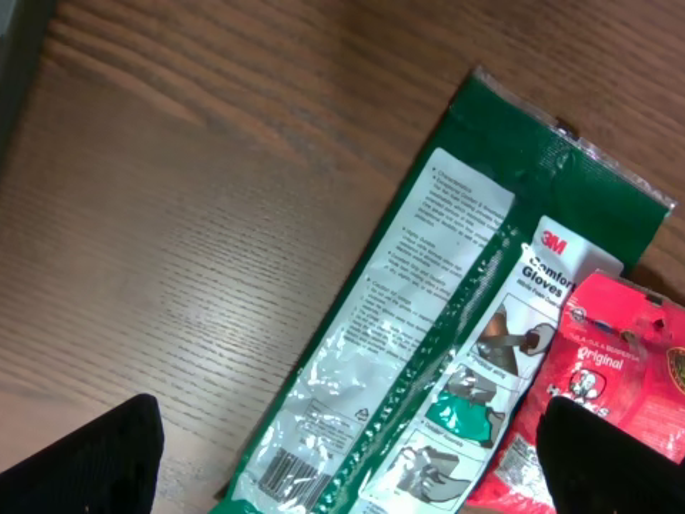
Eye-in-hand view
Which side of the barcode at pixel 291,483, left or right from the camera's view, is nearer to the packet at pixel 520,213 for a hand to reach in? Right
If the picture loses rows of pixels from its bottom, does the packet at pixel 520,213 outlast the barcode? Yes
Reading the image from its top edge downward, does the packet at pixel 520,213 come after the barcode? No
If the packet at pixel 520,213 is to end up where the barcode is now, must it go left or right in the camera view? Left
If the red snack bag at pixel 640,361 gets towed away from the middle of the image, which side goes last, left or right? Left
